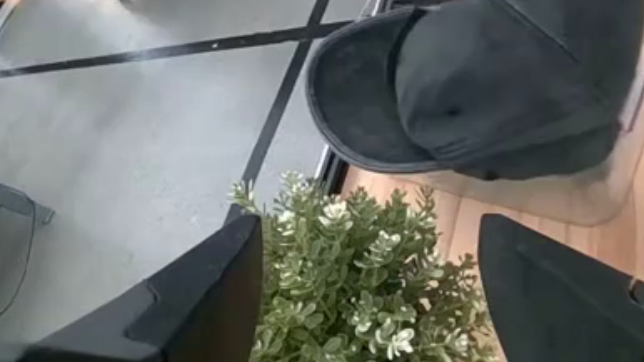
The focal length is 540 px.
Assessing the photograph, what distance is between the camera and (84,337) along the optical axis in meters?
0.061

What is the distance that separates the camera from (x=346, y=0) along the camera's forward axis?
2.198 meters

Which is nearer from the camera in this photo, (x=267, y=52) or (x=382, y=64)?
(x=382, y=64)

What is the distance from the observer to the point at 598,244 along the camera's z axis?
1.348 ft

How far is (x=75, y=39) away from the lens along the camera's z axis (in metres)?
3.517

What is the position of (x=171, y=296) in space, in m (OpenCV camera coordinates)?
(-0.020, 0.015, 0.072)

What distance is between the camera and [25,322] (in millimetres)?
2321

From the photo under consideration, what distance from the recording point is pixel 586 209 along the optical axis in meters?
0.426

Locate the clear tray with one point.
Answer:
[636,95]

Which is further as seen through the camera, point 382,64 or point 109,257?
point 109,257

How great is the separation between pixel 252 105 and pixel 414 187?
175.2 cm

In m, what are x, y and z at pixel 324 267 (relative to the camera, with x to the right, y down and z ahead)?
(0.001, 0.046, 0.292)

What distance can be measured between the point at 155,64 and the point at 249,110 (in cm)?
89.3

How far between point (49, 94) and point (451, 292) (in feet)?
11.609

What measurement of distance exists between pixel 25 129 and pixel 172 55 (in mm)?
1199

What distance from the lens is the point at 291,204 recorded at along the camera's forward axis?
329mm

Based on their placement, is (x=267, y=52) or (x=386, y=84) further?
(x=267, y=52)

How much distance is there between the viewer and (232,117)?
2238 mm
